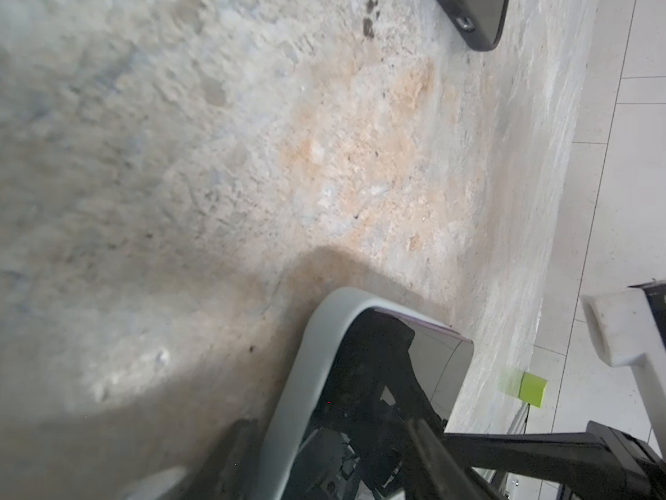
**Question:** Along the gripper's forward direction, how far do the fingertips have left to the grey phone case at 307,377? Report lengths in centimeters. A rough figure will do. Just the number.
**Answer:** 1

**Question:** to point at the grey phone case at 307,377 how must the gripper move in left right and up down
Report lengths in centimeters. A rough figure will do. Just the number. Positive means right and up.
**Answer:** [-1, 1]

